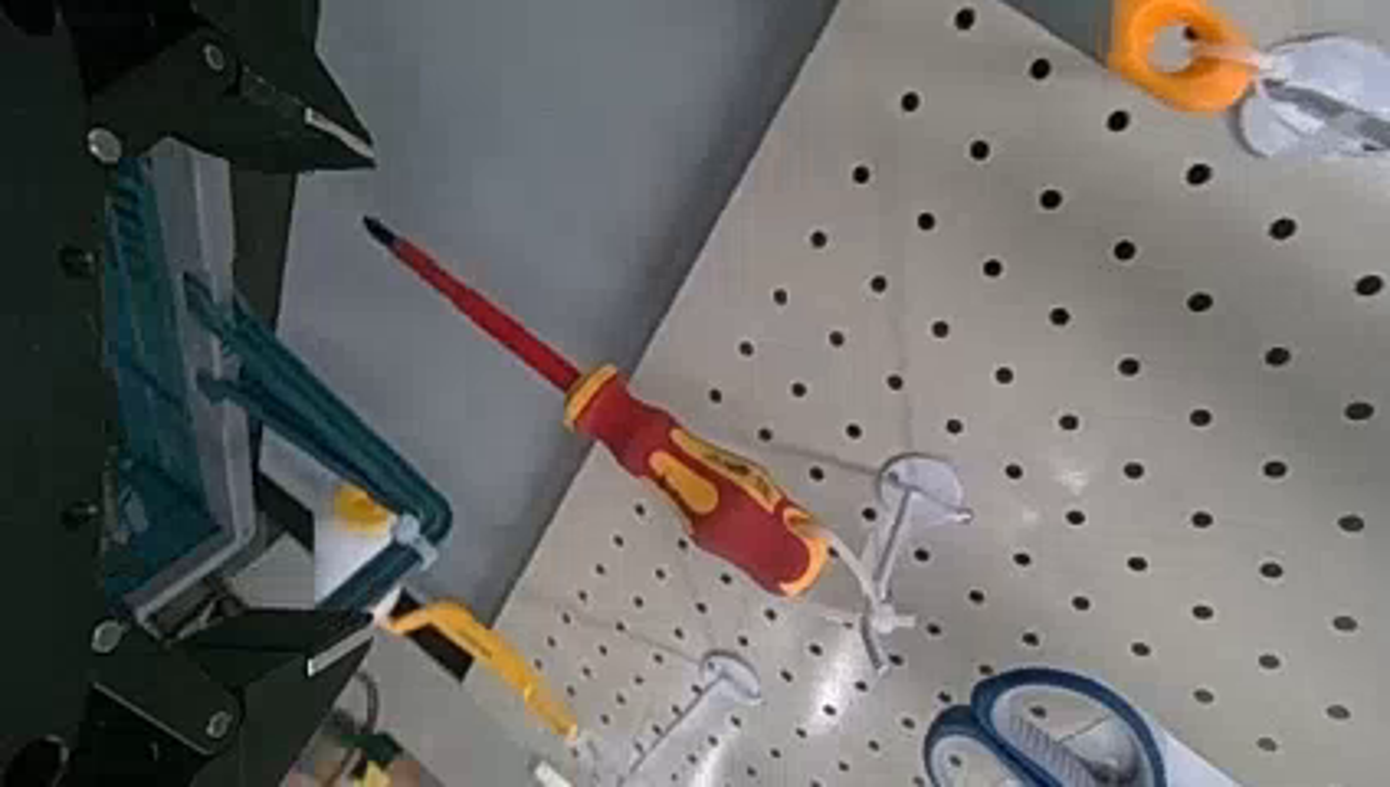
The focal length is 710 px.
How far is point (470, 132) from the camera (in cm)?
35.8
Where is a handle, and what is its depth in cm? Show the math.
Position in the image: (745, 523)
Edge pixels: (567, 396), (820, 567)
Span in pixels = √((820 − 567)² + (567 − 396)²) = 305 px
Physical span ≈ 9.8 cm
Distance = focal length × physical span / span in pixels = 710 × 9.8 / 305 = 22.8 cm
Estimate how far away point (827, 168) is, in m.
0.264
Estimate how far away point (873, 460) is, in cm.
30.4
